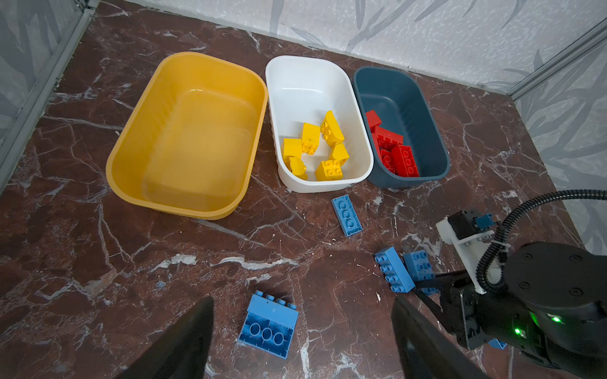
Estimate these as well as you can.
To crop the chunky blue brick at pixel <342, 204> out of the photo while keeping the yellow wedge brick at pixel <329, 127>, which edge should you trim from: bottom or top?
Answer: bottom
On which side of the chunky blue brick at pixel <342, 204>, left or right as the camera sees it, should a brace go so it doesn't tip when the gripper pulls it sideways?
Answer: left
